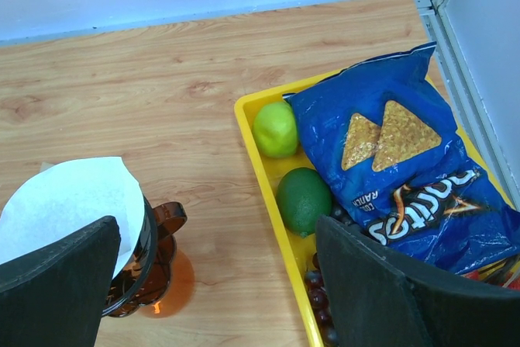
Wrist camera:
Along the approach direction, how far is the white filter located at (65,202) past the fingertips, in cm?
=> Estimated 5 cm.
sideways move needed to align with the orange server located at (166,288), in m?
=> Roughly 0.04 m to the left for the orange server located at (166,288).
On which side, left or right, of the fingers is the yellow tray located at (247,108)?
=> Right, judging by the image.
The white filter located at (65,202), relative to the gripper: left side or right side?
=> Hmm, left.
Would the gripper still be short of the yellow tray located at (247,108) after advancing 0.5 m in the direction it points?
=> no
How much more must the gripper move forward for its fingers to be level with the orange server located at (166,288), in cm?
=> Approximately 3 cm.
